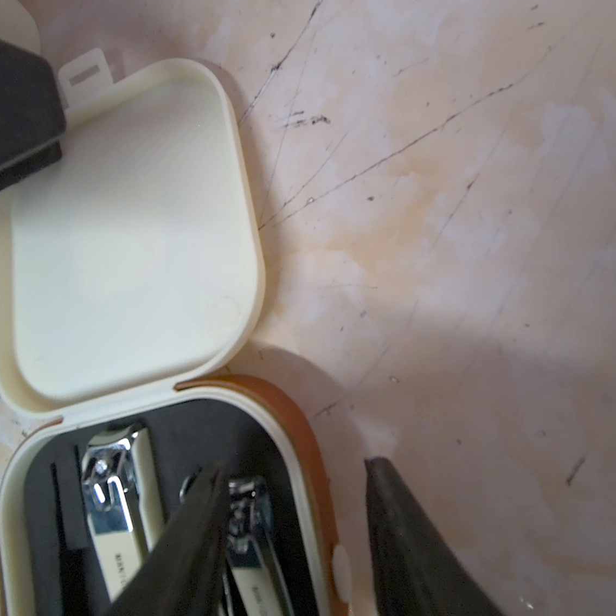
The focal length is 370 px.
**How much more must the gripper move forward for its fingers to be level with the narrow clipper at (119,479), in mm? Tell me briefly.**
About 15 mm along the axis.

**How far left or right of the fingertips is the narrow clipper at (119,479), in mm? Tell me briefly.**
Maybe 55 mm to the left.

